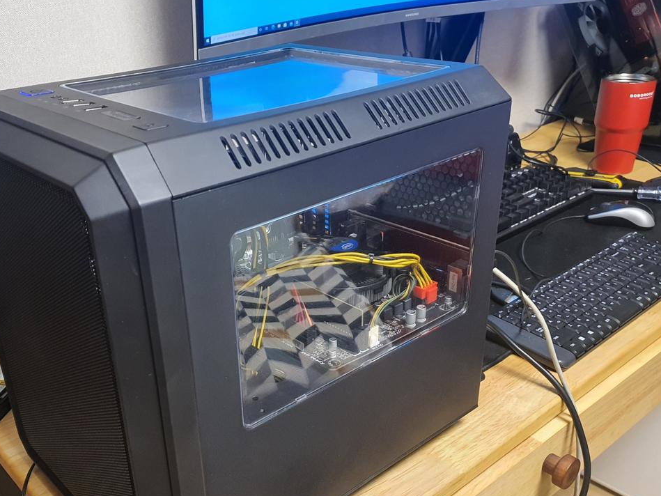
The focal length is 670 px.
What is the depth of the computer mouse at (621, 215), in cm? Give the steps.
Edges: (589, 211), (655, 222)
Physical size ≈ 10.6 cm
Apparent size = √((655 − 589)² + (222 − 211)²) = 67 px
Distance = focal length × physical size / apparent size = 670 × 10.6 / 67 = 106.0 cm
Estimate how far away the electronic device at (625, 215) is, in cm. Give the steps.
Edges: (590, 210), (655, 220)
Physical size ≈ 10.4 cm
Apparent size = √((655 − 590)² + (220 − 210)²) = 66 px
Distance = focal length × physical size / apparent size = 670 × 10.4 / 66 = 105.6 cm
